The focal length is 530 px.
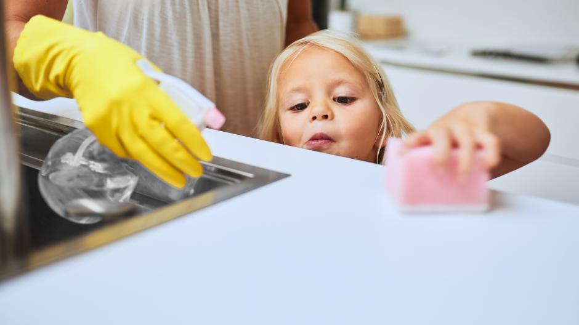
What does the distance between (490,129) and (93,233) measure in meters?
0.50

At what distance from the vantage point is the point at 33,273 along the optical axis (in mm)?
448

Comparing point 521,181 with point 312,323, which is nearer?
point 312,323

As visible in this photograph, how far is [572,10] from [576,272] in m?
2.34

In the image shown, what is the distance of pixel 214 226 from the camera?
54 cm

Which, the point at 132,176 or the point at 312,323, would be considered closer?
the point at 312,323

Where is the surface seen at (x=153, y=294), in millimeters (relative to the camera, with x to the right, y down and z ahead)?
(-110, 107, 424)

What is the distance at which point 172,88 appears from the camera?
0.67 meters

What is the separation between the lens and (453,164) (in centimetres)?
56

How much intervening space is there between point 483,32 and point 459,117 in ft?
7.29

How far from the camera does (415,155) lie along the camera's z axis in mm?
548

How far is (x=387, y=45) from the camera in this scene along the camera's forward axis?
8.07 ft

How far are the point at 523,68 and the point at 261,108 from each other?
1.17m

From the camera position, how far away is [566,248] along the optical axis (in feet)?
1.73

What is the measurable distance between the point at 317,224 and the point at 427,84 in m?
1.80

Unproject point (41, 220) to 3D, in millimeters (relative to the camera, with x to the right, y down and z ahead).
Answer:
(-315, 74, 669)

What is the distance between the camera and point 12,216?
46 centimetres

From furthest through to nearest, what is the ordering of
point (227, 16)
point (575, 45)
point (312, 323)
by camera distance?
point (575, 45) → point (227, 16) → point (312, 323)

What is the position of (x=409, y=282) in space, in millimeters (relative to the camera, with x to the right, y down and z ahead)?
(104, 104, 454)

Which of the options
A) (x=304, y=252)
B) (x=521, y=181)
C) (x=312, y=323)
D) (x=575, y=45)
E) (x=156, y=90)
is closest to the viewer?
(x=312, y=323)

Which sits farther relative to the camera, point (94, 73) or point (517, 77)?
point (517, 77)

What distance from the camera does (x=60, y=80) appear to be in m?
0.80

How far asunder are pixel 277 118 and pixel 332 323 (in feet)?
3.09
